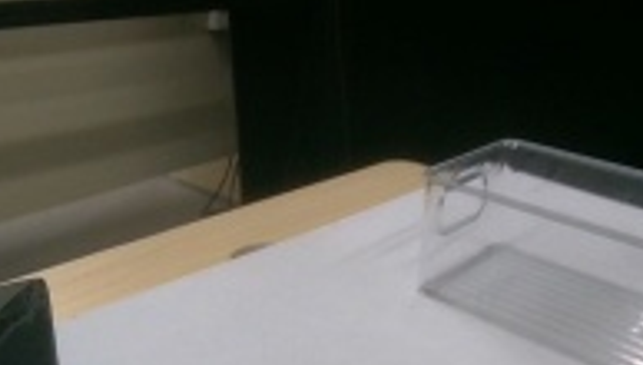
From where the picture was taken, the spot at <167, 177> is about 72.4 in away.
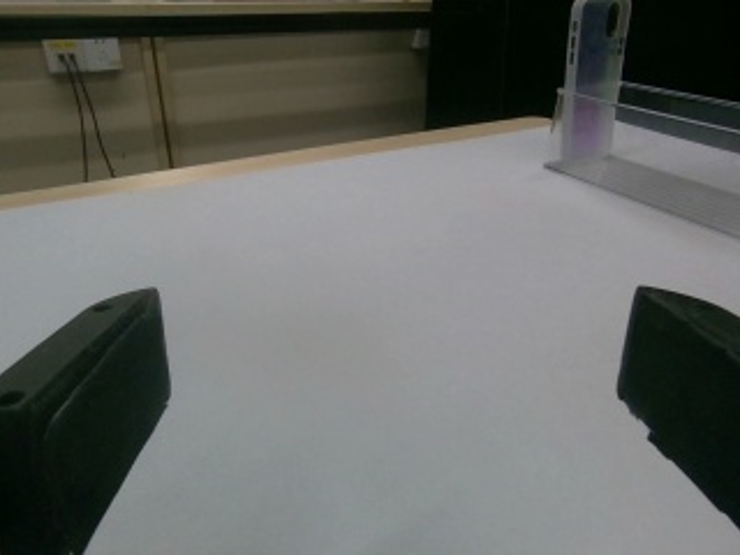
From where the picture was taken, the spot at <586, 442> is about 8.3 in away.
